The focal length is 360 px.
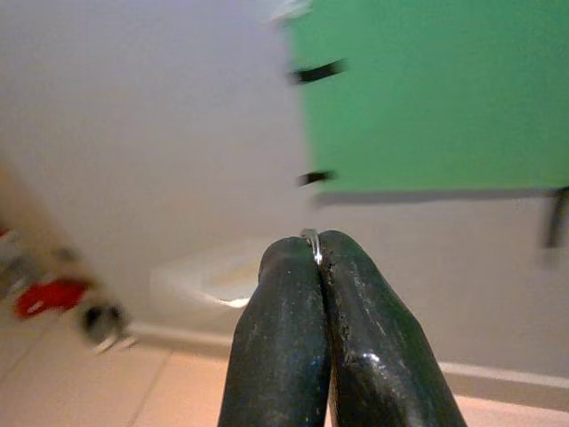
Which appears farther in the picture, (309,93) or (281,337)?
(309,93)

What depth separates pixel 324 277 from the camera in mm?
71

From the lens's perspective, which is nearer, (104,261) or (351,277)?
(351,277)

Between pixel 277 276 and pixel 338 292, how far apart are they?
1.2 centimetres

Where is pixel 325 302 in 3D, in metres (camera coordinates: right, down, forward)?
(0.007, 0.017, 0.067)

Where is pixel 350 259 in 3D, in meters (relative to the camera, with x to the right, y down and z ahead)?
(0.013, 0.010, 0.072)

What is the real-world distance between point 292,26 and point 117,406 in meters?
0.982

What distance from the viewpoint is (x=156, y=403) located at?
0.904 m

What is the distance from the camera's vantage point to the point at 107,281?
35.06 inches

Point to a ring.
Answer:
[312,241]

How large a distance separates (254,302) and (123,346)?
1.162 m

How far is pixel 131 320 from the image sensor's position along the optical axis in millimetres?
996

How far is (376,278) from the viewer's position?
0.069 meters

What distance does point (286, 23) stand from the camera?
0.382 meters

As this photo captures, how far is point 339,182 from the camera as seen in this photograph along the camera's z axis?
495 millimetres

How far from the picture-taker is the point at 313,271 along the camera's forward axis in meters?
0.072

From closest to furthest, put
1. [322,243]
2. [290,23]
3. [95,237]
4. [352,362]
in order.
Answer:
1. [352,362]
2. [322,243]
3. [290,23]
4. [95,237]

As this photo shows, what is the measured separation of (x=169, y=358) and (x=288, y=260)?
3.463ft
